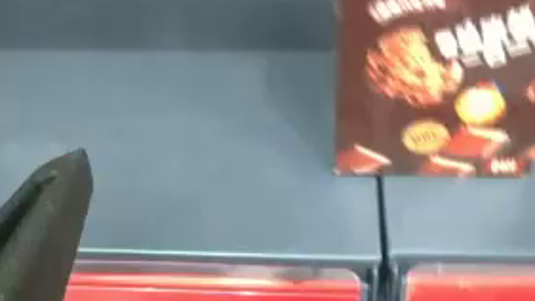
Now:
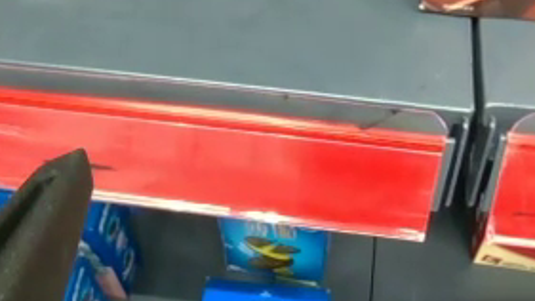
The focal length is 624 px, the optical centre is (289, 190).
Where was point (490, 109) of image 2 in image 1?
[393, 256]
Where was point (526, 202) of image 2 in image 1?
out of view
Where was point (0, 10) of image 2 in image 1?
out of view
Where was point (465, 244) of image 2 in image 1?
out of view
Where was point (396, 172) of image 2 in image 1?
out of view
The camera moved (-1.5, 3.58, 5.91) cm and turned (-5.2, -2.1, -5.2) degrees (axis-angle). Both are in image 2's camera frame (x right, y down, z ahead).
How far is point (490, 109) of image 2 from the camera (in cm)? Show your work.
Match in image 1: (393, 256)
Lens distortion: small
Without the rotation = (393, 256) rotated by (5.2, 2.1, 5.2) degrees = (412, 210)
Parallax in y = 210 − 109 = 101 px
Pixels from centre = 210 − 190 = 20 px
Depth = (focal length × move down − pixels from centre × move ahead) / parallax = (624 × 3.58 − 20 × 5.91) / 101 = (2233.92 − 118.2) / 101 = 2115.72 / 101 = 20.9 cm
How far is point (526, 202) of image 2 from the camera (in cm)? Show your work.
Match in image 1: out of view, so can't triangulate
Estimated depth ≈ 21.4 cm
